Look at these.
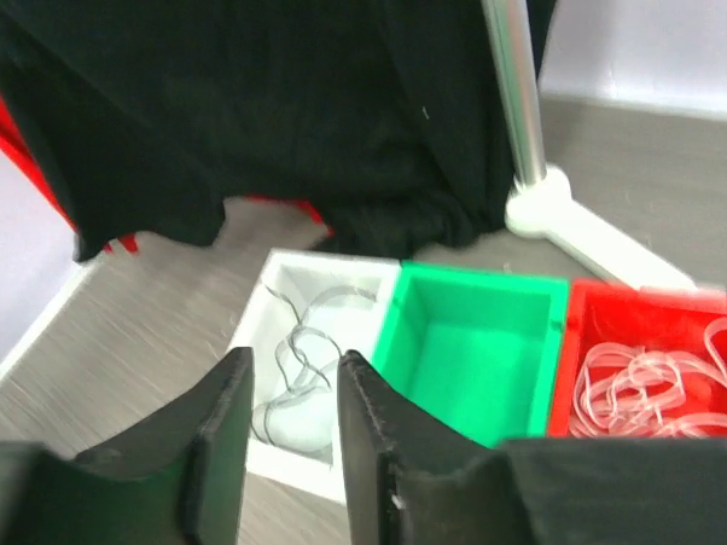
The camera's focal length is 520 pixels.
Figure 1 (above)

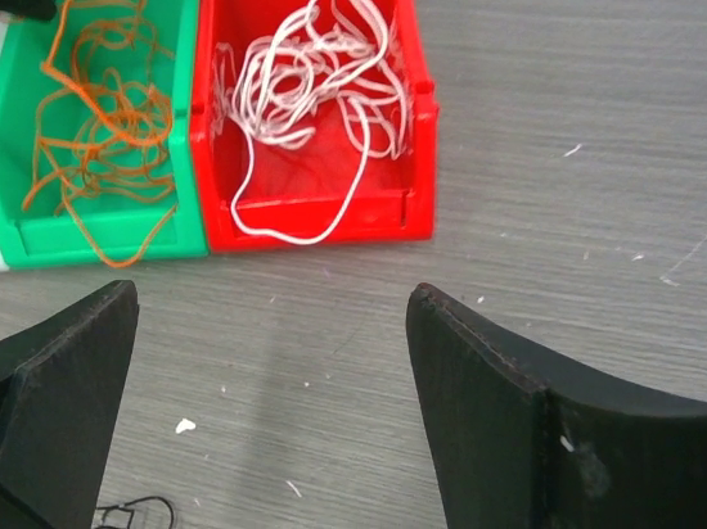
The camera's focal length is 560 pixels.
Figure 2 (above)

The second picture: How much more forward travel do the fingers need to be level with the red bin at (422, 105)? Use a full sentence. The remaining forward travel before the fingers are even with the red bin at (422, 105) is 5.3 inches.
